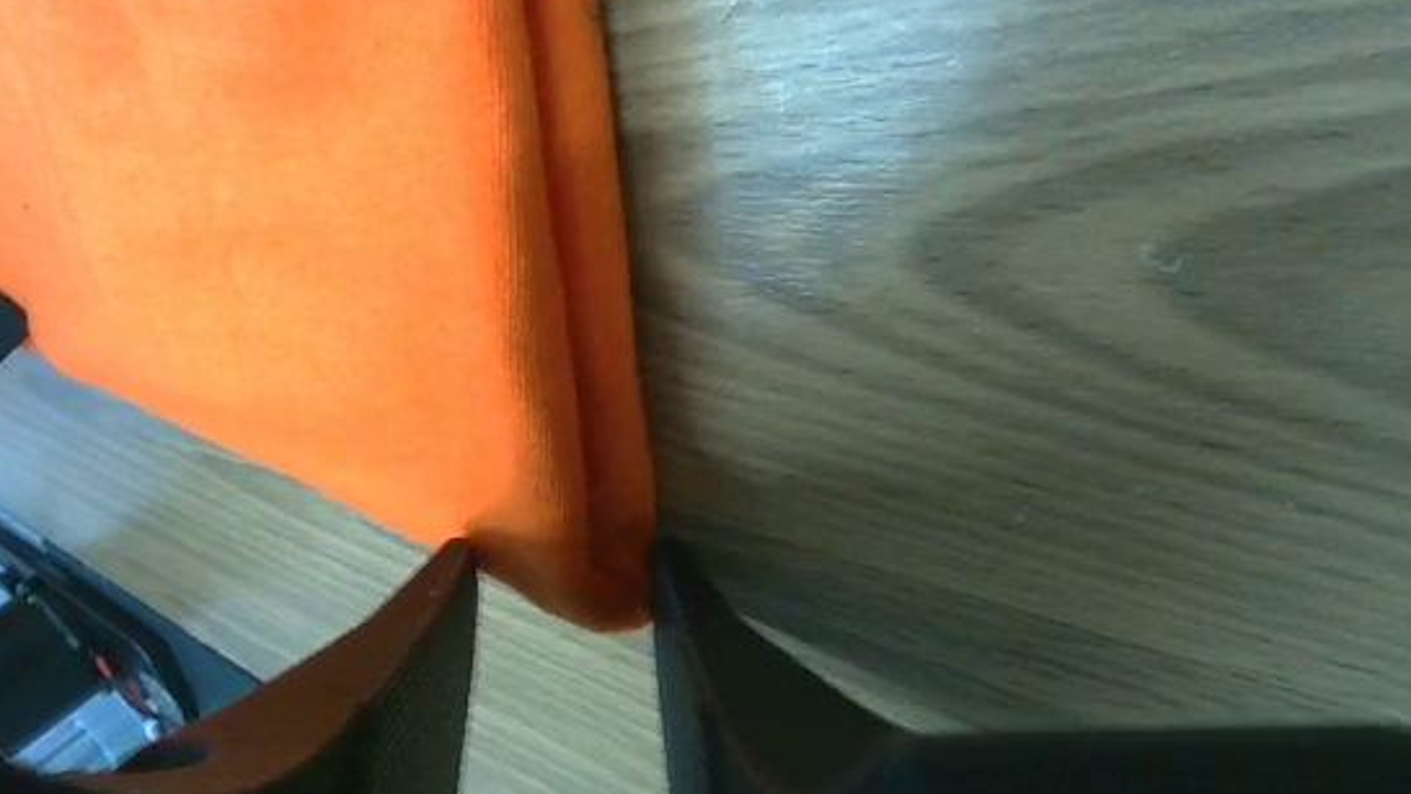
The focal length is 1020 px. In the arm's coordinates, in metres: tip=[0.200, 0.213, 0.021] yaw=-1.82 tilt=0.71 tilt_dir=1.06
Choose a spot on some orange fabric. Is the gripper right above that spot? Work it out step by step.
Orange fabric: pixel (223, 81)
Where the gripper would land: (560, 558)
Offset right in the image ≈ -0.050 m
Offset up in the image ≈ 0.062 m
Image right, in the arm's axes = (cos(yaw), sin(yaw)) = (cos(-1.82), sin(-1.82)) = (-0.247, -0.969)
Image up, in the arm's axes = (-sin(yaw), cos(yaw)) = (0.969, -0.247)
Move = offset right × image right + offset up × image up = -0.050 × (-0.247, -0.969) + 0.062 × (0.969, -0.247) = (0.072, 0.033) m
Target = tip + move = (0.200, 0.213) + (0.072, 0.033) = (0.272, 0.246) m
Length of the move = √(0.072² + 0.033²) = 0.079 m
Lined up (within 0.02 m)? 0.079 ≥ 0.02, so no
